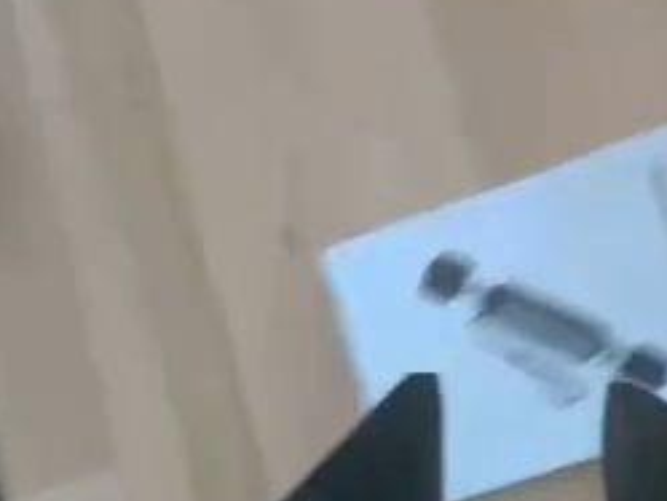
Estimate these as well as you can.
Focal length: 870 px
[request] What distance separates the white printed box at column 555, row 317 from the camera? Roughly is fine.
[reply] 24 cm
[request] Depth comparison between the surface at column 121, row 371 and the surface at column 553, row 413: which is farther?
[reply] the surface at column 121, row 371
[request] Range to the surface at column 314, row 87? Roughly is fine.
[reply] 29 cm
